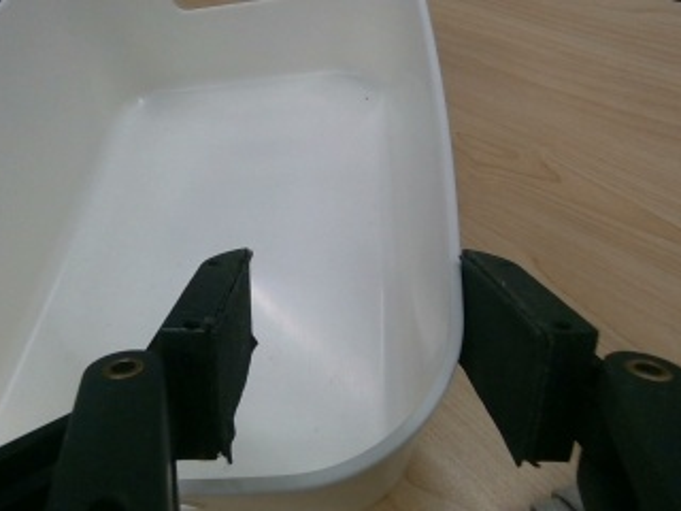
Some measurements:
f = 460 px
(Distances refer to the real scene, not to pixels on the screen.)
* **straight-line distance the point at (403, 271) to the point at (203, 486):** 14.5 cm
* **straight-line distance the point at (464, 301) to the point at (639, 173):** 19.3 cm
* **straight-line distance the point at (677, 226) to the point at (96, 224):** 29.0 cm
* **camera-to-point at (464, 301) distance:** 9.5 cm
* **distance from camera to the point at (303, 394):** 18.6 cm
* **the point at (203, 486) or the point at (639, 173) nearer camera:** the point at (203, 486)
